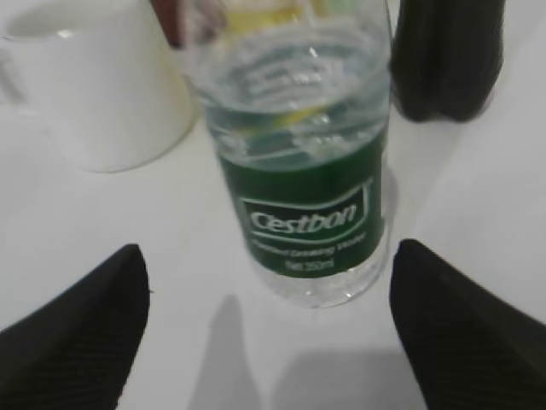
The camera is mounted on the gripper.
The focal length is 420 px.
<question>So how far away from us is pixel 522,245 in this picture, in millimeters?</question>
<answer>~149 mm</answer>
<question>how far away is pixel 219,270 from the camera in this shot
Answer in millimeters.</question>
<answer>~168 mm</answer>
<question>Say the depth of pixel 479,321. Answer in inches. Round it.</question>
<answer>~3 in</answer>
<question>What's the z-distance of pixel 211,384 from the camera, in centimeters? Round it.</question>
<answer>~14 cm</answer>
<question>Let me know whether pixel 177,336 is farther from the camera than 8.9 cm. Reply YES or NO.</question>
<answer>YES</answer>
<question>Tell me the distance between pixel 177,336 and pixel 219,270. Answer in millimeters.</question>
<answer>~29 mm</answer>
